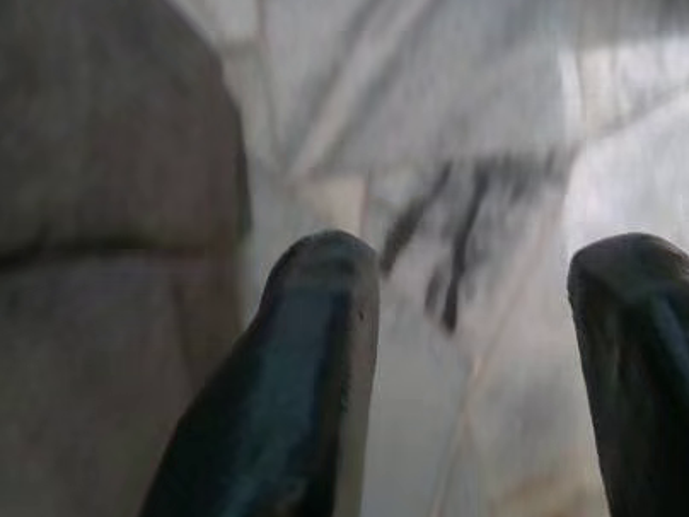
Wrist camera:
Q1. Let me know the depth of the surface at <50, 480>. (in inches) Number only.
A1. 13.3

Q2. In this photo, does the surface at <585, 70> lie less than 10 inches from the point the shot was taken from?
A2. no

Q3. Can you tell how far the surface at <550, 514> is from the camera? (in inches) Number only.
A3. 24.1

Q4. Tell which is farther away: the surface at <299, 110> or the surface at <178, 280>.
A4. surface at <299, 110>

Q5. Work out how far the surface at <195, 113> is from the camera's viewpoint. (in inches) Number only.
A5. 20.9

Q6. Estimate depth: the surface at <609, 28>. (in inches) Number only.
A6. 22.4

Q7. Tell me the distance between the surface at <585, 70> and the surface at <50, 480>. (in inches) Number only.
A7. 19.5

